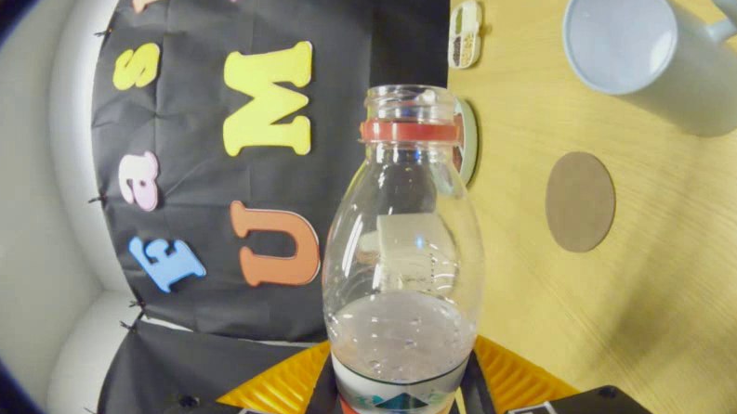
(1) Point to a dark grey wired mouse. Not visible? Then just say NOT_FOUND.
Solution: NOT_FOUND
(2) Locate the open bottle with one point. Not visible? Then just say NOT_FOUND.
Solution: (400, 281)
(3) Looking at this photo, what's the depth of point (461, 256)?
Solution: 90 mm
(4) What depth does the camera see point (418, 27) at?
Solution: 641 mm
